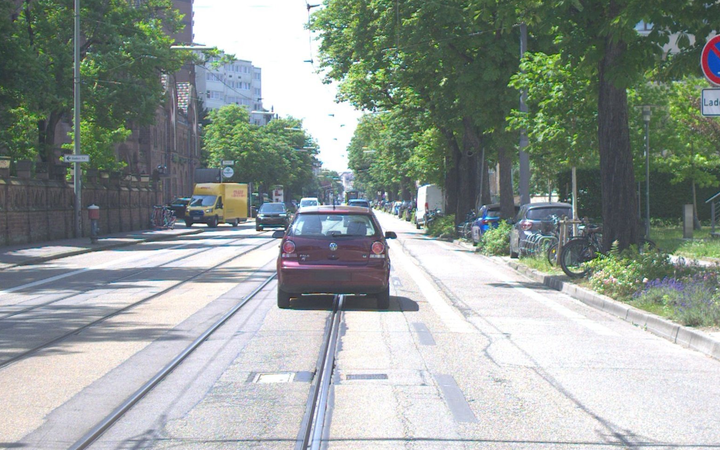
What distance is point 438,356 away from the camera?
15565 mm

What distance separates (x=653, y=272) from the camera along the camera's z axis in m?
24.7

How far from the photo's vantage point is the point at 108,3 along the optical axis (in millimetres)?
73333

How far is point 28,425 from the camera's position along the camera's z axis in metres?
10.9

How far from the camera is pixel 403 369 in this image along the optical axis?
47.2ft

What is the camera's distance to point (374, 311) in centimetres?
2159

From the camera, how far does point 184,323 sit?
64.0 ft

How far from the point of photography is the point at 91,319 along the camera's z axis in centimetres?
2046

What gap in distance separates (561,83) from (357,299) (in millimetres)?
14221

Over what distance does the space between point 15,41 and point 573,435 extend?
49.1 meters

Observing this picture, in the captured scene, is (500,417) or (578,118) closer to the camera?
(500,417)

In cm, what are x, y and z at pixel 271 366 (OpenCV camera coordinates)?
(-81, 128, 1458)

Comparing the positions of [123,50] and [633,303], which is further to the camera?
[123,50]

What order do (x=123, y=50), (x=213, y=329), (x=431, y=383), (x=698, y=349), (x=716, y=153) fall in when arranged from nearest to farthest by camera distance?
1. (x=431, y=383)
2. (x=698, y=349)
3. (x=213, y=329)
4. (x=716, y=153)
5. (x=123, y=50)

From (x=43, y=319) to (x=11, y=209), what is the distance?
3052cm

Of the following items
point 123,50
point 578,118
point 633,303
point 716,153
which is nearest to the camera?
point 633,303

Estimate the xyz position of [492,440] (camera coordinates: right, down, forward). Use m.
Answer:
(0.86, 1.38, 10.24)

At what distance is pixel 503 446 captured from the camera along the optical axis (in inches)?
393

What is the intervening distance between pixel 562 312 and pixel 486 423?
37.1 feet

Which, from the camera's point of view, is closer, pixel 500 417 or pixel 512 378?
pixel 500 417

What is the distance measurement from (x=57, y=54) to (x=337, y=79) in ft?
53.5

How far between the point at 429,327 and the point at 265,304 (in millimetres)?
4835

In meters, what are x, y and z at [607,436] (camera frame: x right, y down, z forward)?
(1.65, 1.40, 10.58)
